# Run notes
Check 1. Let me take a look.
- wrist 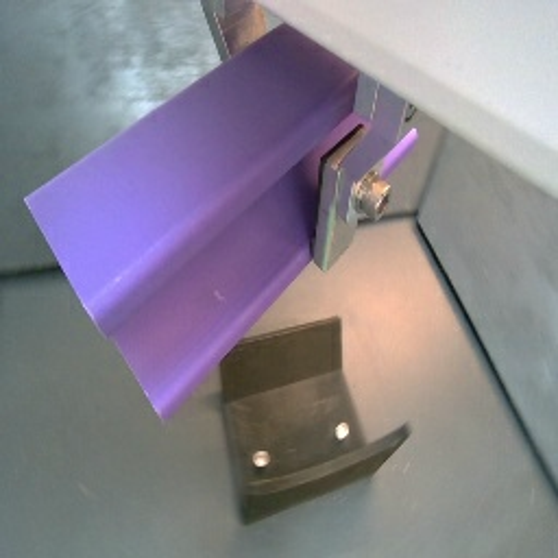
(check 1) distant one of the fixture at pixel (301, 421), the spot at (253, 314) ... The fixture at pixel (301, 421).
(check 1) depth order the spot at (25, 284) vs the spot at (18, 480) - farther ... The spot at (25, 284).
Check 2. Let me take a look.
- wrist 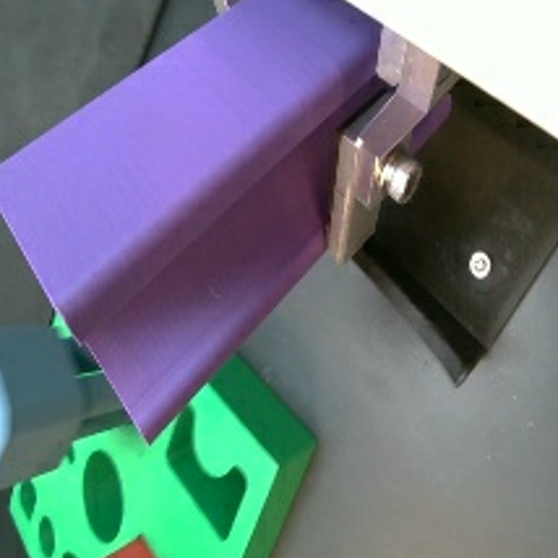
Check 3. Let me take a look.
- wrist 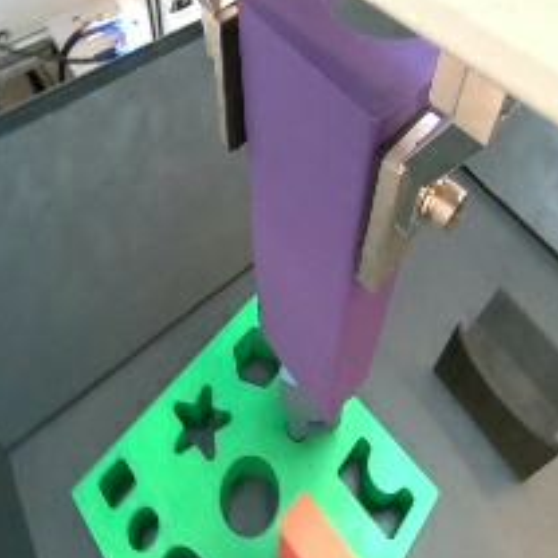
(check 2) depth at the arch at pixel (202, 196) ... 9.2 cm.
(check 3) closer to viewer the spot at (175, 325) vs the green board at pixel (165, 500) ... The green board at pixel (165, 500).
